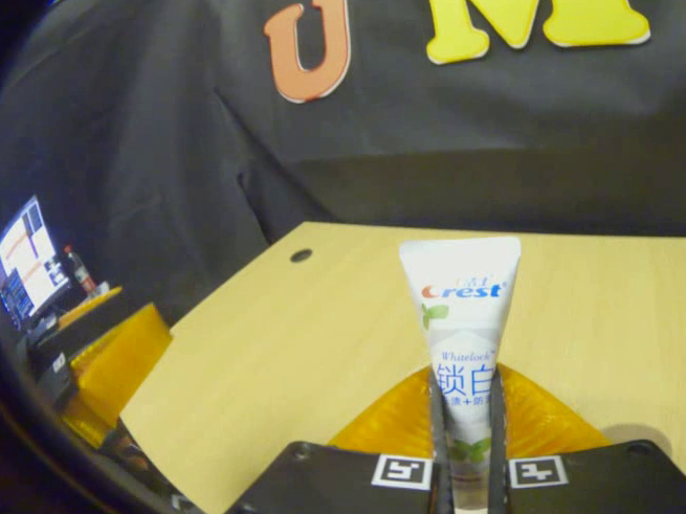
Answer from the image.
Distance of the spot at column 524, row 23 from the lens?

about 0.305 meters

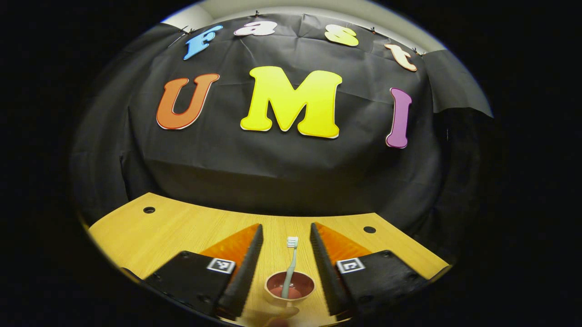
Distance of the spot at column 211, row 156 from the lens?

about 0.451 meters

